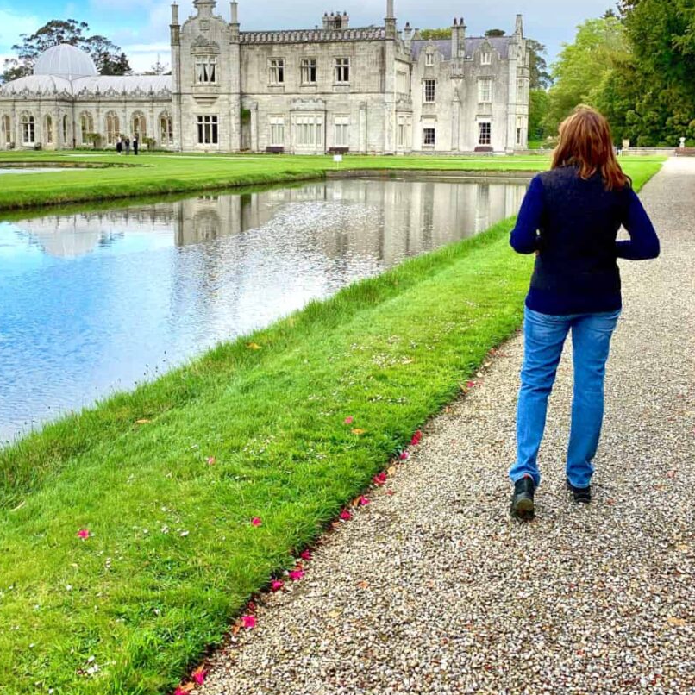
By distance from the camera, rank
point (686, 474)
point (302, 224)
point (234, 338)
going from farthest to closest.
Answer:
point (302, 224)
point (234, 338)
point (686, 474)

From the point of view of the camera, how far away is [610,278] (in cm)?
454

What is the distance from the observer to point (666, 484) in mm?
5027

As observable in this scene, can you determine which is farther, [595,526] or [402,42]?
[402,42]

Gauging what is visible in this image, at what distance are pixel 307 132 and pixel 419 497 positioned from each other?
64.6 meters

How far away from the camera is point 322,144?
66.8 meters

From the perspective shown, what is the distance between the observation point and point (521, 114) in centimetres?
6944

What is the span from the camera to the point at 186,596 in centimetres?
380

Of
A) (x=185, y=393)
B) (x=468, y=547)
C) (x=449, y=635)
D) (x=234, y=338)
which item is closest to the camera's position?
(x=449, y=635)

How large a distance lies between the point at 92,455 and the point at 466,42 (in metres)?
69.1

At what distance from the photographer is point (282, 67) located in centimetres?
6651

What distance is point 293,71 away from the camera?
217ft

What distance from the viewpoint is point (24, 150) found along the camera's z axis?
67.7m

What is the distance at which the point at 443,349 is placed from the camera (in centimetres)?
814

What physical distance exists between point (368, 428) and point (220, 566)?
2.05 metres

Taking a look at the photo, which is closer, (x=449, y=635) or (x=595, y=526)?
(x=449, y=635)

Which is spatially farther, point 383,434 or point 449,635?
point 383,434

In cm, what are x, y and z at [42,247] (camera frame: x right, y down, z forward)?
(-581, -190, 1652)

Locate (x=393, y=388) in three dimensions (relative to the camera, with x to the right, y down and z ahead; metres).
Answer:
(0.36, 0.32, 6.86)

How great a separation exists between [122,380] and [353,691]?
572cm

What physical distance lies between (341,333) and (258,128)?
201 ft

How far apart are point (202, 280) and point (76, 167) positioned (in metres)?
30.0

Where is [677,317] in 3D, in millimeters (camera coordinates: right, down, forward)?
(3581, -325, 9421)
